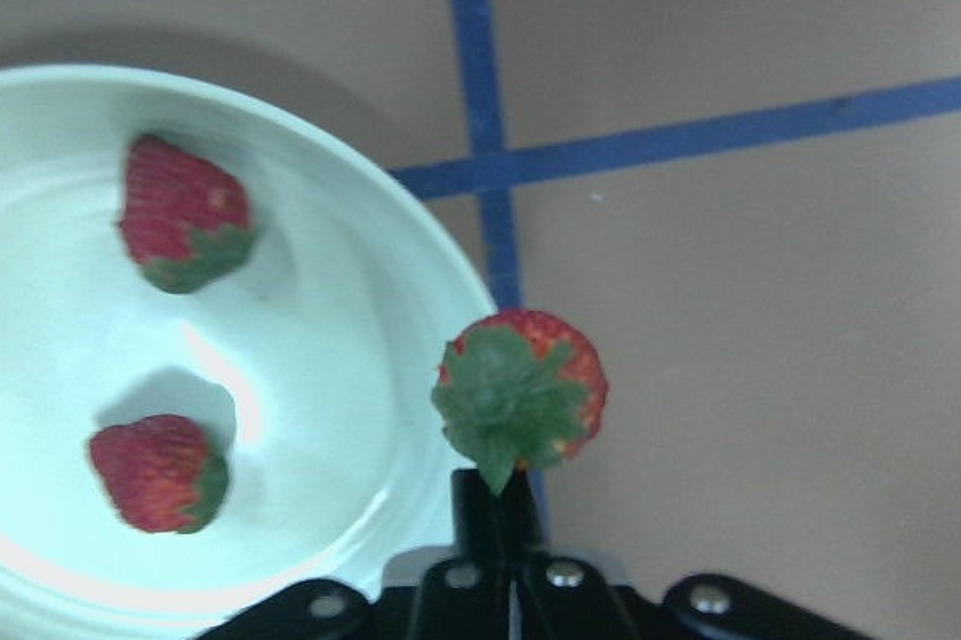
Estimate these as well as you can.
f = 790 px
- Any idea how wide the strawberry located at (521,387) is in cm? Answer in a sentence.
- To grasp the strawberry located at (521,387), the gripper must open about 3.2 cm.
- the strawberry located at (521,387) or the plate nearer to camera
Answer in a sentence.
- Of the strawberry located at (521,387) and the plate, the lower depth value goes to the strawberry.
